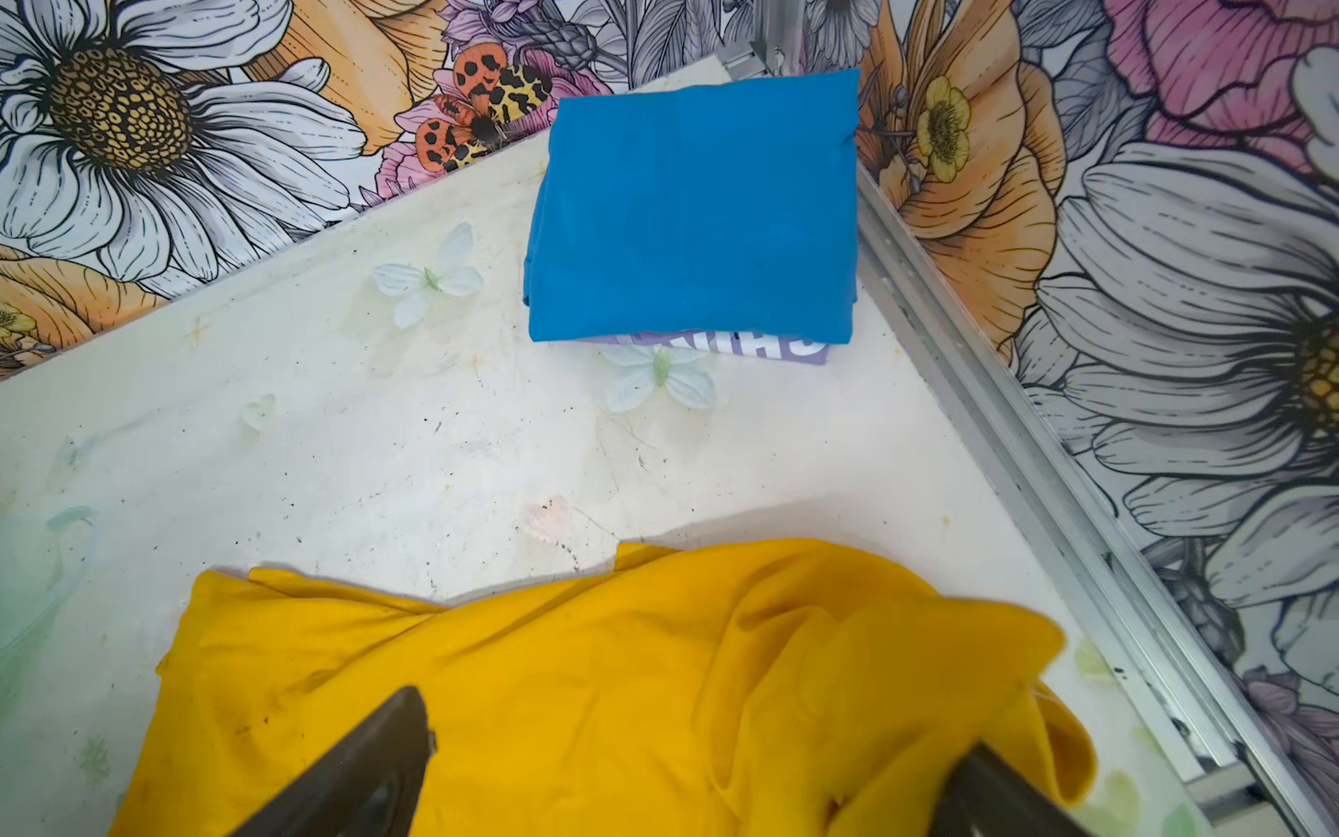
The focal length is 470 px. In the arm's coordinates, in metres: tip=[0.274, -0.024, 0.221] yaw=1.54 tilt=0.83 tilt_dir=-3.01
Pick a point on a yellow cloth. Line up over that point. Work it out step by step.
Yellow cloth: pixel (676, 660)
Where the gripper would land: (711, 654)
Gap right in the image ≈ -0.022 m
Gap up in the image ≈ -0.004 m
Image right, in the arm's axes = (cos(yaw), sin(yaw)) = (cos(1.54), sin(1.54)) = (0.031, 1.000)
Image up, in the arm's axes = (-sin(yaw), cos(yaw)) = (-1.000, 0.031)
Move = gap right × image right + gap up × image up = -0.022 × (0.031, 1.000) + (-0.004) × (-1.000, 0.031) = (0.003, -0.022) m
Goal = tip + move = (0.274, -0.024) + (0.003, -0.022) = (0.277, -0.046) m
Length of the move = √(0.003² + (-0.022)²) = 0.022 m
Already lined up (within 0.02 m)? 0.022 ≥ 0.02, so no
